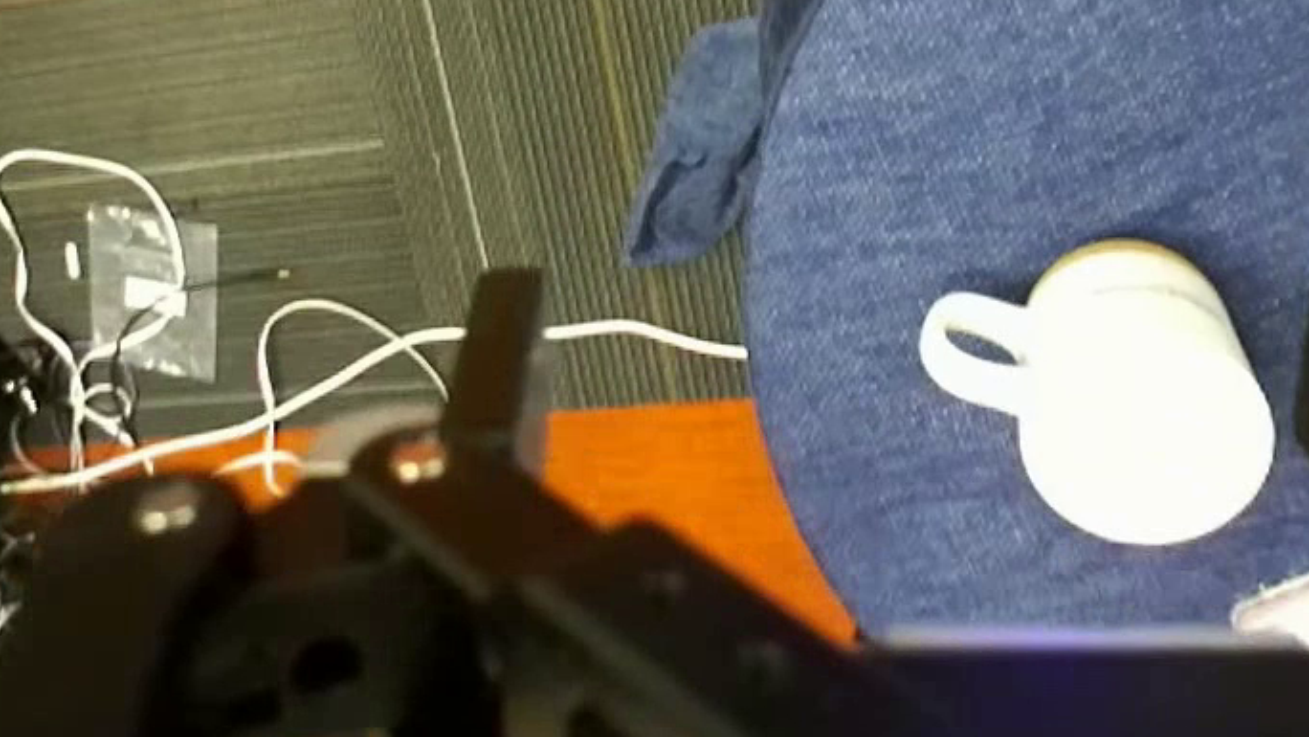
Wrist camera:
**Would the mug be on the right or left hand side of a person looking over the camera's shoulder?
(1) right
(2) left**
1

**Is the pixel column number of the mug lower than that of the image's centre column?
(1) no
(2) yes**
1

